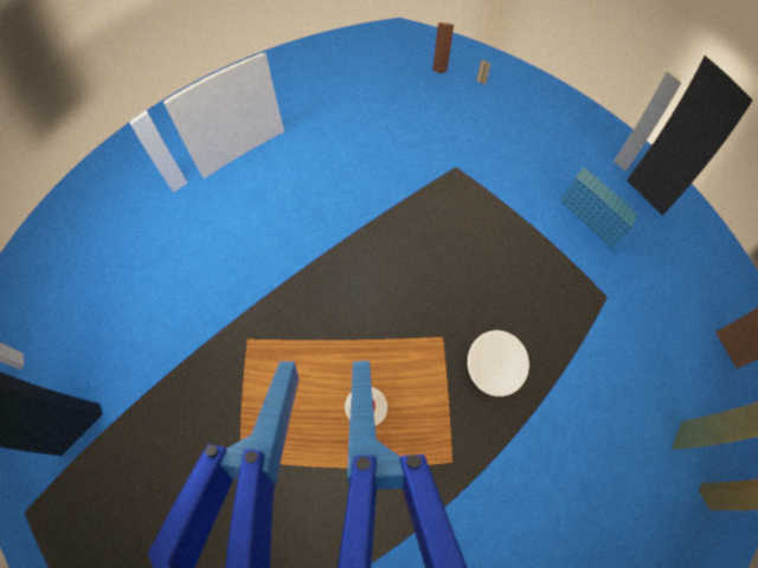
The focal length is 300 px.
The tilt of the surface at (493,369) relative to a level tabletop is 0 degrees.
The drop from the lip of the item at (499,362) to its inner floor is 1.4 inches.
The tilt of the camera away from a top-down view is 27 degrees.
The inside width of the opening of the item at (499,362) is 4.7 inches.
